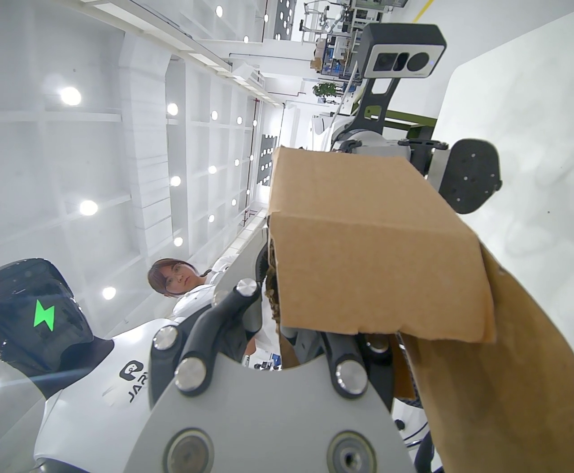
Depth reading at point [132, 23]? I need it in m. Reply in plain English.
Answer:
Point [132, 23] sits 2.92 meters from the camera.
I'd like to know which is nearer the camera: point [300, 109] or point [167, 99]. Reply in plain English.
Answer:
Measured from the camera, the closer of point [300, 109] and point [167, 99] is point [167, 99].
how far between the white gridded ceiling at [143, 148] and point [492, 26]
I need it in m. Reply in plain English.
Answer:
The distance separating the white gridded ceiling at [143, 148] and point [492, 26] is roughly 4.80 meters.
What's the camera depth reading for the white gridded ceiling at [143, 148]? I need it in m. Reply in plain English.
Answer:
The picture puts the white gridded ceiling at [143, 148] at a depth of 3.93 meters.
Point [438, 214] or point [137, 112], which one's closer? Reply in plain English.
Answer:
Between point [137, 112] and point [438, 214], the one that comes first in depth is point [438, 214].
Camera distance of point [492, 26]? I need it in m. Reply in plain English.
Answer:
Relative to the camera, point [492, 26] sits at a depth of 1.01 meters.
